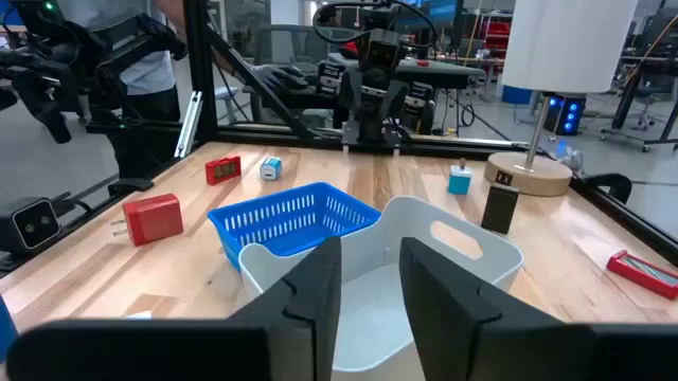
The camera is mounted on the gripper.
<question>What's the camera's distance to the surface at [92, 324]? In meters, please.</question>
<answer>Around 0.035 meters</answer>
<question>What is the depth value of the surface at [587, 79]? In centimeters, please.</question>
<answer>Around 48.4 centimeters</answer>
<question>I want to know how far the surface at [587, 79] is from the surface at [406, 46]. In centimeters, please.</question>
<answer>Around 26.2 centimeters</answer>
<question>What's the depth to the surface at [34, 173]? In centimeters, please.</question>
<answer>Around 261.1 centimeters</answer>
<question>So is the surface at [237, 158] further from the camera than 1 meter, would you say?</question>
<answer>No</answer>
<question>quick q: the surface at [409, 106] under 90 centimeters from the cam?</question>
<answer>Yes</answer>
